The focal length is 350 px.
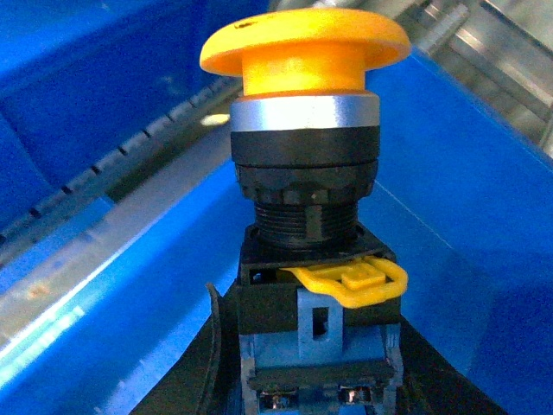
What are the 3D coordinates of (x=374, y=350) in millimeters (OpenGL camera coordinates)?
(19, -27, -66)

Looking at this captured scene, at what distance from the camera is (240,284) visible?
0.217ft

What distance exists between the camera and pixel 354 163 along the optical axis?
0.065 meters

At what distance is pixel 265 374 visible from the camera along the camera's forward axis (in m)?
0.066

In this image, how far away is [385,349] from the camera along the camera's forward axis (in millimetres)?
70

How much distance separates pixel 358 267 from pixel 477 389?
3.1cm

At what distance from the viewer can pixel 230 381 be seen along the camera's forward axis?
0.067m

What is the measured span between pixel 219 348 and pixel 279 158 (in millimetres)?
39

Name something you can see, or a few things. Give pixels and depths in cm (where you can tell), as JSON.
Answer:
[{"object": "yellow button", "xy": [304, 51], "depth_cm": 6.0}, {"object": "blue bin wall", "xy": [467, 226]}]

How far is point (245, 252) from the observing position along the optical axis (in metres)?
0.071

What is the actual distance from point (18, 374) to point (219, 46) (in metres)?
0.178

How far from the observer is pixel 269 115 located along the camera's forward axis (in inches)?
2.44

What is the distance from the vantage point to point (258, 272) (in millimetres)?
69

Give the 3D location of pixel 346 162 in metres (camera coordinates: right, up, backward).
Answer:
(0.013, 0.009, -0.064)

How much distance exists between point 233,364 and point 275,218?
31 mm
